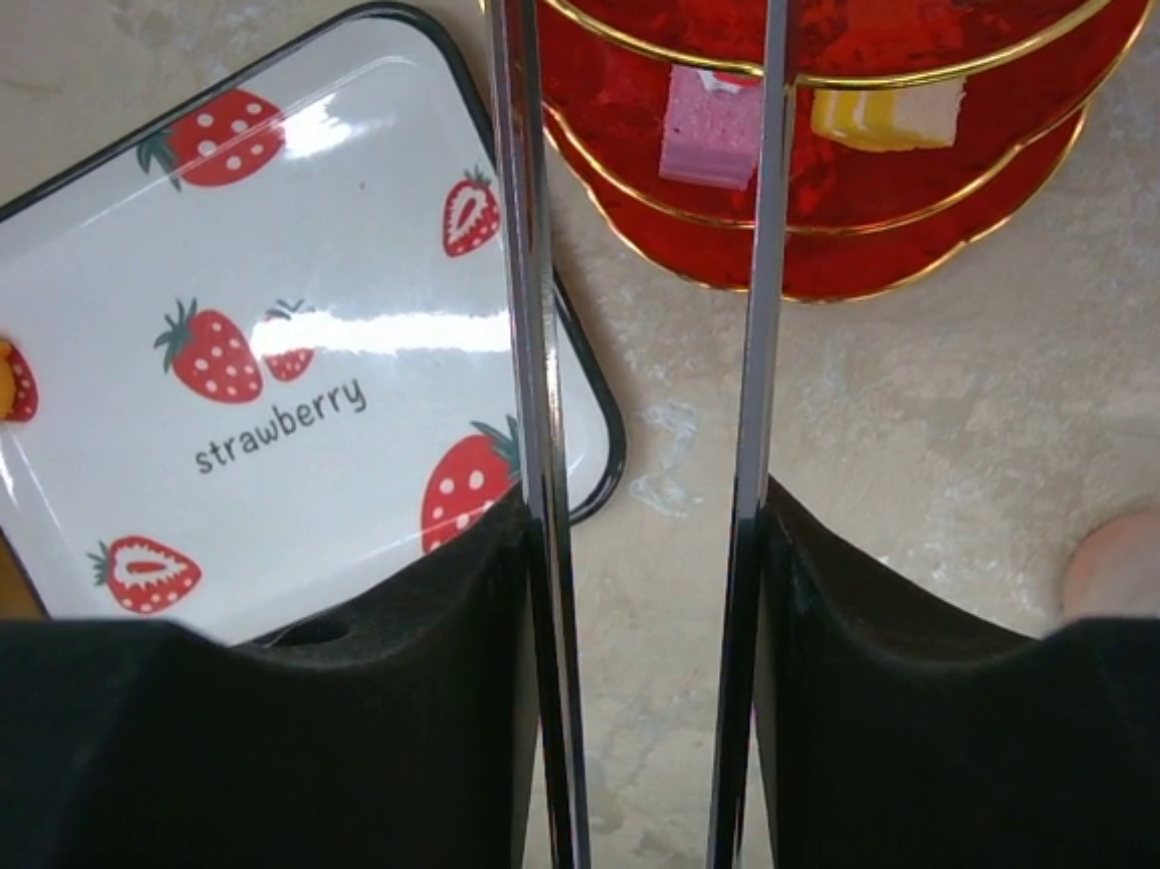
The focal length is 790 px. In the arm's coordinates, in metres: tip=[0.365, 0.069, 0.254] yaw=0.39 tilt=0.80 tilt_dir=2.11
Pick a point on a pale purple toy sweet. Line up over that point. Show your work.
Pale purple toy sweet: pixel (712, 109)
Where the gripper would land: (726, 377)
Gap right in the picture ≈ 0.006 m
Gap up in the picture ≈ 0.087 m
Picture right, in the arm's axes = (cos(yaw), sin(yaw)) = (cos(0.39), sin(0.39)) = (0.925, 0.380)
Picture up, in the arm's axes = (-sin(yaw), cos(yaw)) = (-0.380, 0.925)
Move = gap right × picture right + gap up × picture up = 0.006 × (0.925, 0.380) + 0.087 × (-0.380, 0.925) = (-0.028, 0.083) m
New position = tip + move = (0.365, 0.069) + (-0.028, 0.083) = (0.337, 0.152) m
Length of the move = √((-0.028)² + 0.083²) = 0.088 m
Lined up before the move (within 0.02 m)? 0.088 ≥ 0.02, so no
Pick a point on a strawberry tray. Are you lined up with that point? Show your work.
Strawberry tray: pixel (252, 304)
Where the gripper would land: (726, 377)
Gap right in the picture ≈ -0.247 m
Gap up in the picture ≈ 0.038 m
Picture right, in the arm's axes = (cos(yaw), sin(yaw)) = (cos(0.39), sin(0.39)) = (0.925, 0.380)
Picture up, in the arm's axes = (-sin(yaw), cos(yaw)) = (-0.380, 0.925)
Move = gap right × picture right + gap up × picture up = -0.247 × (0.925, 0.380) + 0.038 × (-0.380, 0.925) = (-0.243, -0.059) m
New position = tip + move = (0.365, 0.069) + (-0.243, -0.059) = (0.122, 0.010) m
Length of the move = √((-0.243)² + (-0.059)²) = 0.250 m
Lined up (within 0.02 m)? 0.250 ≥ 0.02, so no
